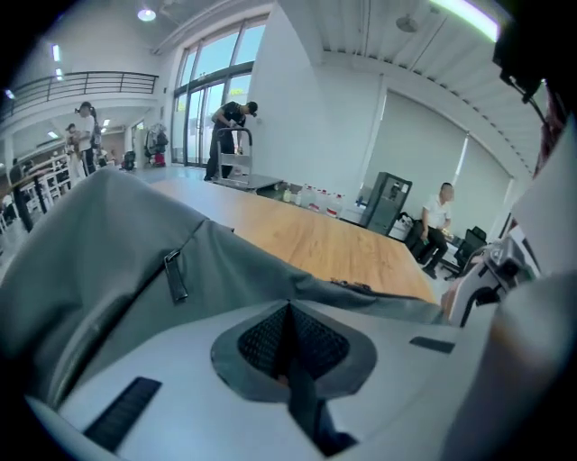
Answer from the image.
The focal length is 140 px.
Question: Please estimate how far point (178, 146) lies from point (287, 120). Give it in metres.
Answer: about 3.961 m

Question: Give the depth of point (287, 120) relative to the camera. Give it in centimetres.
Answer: about 200.8 cm

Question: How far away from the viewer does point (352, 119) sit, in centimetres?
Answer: about 165.5 cm

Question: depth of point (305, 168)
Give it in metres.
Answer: about 2.281 m

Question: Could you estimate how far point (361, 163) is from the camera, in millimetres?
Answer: about 1902 mm

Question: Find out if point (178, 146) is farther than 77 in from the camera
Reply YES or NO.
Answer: YES

